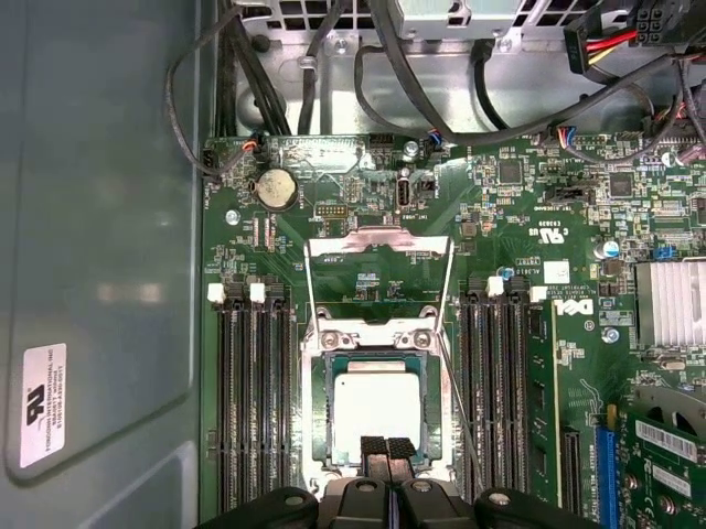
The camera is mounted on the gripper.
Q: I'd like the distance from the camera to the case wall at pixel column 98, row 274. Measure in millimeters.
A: 144
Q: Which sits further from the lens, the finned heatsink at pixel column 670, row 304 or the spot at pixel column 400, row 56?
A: finned heatsink at pixel column 670, row 304
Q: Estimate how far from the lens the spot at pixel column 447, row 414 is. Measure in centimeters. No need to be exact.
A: 22
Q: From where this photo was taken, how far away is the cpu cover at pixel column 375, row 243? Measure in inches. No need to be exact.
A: 9
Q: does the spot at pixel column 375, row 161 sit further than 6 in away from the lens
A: yes
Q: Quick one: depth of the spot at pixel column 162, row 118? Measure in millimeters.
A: 192
